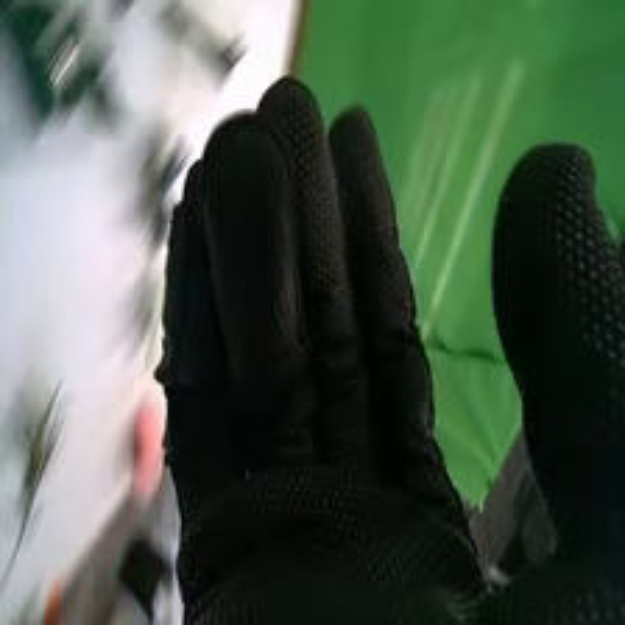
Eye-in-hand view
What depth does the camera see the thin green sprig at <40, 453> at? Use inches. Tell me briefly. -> 7.8 inches.
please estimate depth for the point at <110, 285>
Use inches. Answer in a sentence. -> The depth is 8.5 inches.
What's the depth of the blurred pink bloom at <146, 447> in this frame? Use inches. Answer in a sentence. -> It's 10.9 inches away.
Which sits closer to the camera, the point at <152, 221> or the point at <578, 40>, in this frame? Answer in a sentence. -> It looks like the point at <152, 221> is nearer.
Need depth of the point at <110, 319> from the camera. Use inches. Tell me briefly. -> Approximately 8.8 inches.
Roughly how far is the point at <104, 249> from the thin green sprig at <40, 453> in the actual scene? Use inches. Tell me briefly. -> Roughly 3.2 inches.
